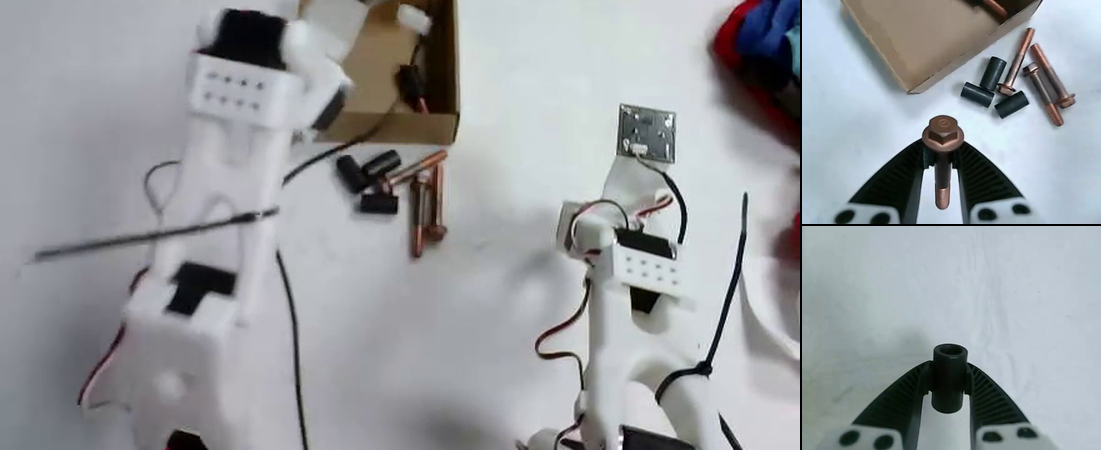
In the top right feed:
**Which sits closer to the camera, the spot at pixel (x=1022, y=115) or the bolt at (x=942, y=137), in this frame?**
The bolt at (x=942, y=137).

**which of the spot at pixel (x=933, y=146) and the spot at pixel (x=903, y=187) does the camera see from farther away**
The spot at pixel (x=933, y=146).

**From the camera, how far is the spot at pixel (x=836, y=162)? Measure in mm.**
281 mm.

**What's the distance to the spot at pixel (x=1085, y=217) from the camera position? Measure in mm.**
243 mm.

